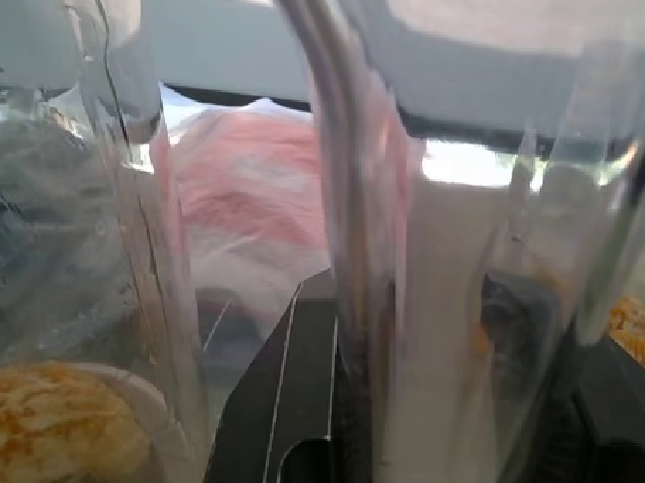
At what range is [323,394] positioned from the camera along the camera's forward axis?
6.5cm

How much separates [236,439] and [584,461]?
0.04 m

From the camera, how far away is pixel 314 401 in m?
0.06

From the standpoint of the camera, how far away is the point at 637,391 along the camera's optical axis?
0.07m

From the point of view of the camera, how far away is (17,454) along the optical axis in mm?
114

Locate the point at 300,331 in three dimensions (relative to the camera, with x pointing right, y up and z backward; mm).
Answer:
(-3, -12, -72)

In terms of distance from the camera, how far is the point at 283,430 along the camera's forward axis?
2.43 inches

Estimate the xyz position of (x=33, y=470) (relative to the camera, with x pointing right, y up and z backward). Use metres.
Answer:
(-0.059, -0.047, -0.115)

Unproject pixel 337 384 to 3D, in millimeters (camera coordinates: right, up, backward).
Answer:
(2, -17, -66)

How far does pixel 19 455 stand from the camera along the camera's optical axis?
0.11 metres

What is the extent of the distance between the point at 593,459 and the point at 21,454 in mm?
107

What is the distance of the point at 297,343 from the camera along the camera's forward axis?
7.1cm

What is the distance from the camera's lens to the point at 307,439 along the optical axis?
6.1 cm

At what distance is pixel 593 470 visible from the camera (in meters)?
0.06
